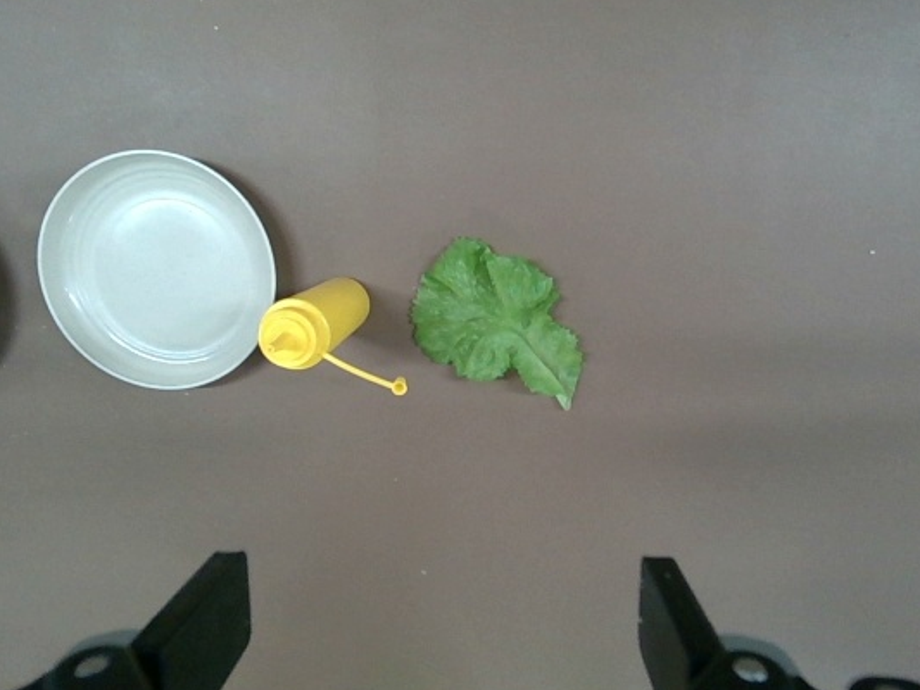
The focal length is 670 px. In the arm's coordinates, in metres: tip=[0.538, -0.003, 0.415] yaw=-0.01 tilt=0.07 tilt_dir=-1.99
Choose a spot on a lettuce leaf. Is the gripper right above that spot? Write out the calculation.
Lettuce leaf: at (484, 304)
Going straight down, the gripper lands at: (489, 315)
Gap right in the picture ≈ -0.004 m
Gap up in the picture ≈ 0.009 m
Picture right, in the arm's axes = (cos(yaw), sin(yaw)) = (cos(-0.01), sin(-0.01)) = (1.000, -0.010)
Picture up, in the arm's axes = (-sin(yaw), cos(yaw)) = (0.010, 1.000)
Move = gap right × picture right + gap up × picture up = -0.004 × (1.000, -0.010) + 0.009 × (0.010, 1.000) = (-0.004, 0.009) m
Target = tip + move = (0.538, -0.003) + (-0.004, 0.009) = (0.534, 0.006) m
Distance to move = √((-0.004)² + 0.009²) = 0.010 m
Lined up (within 0.02 m)? 0.010 < 0.02, so yes
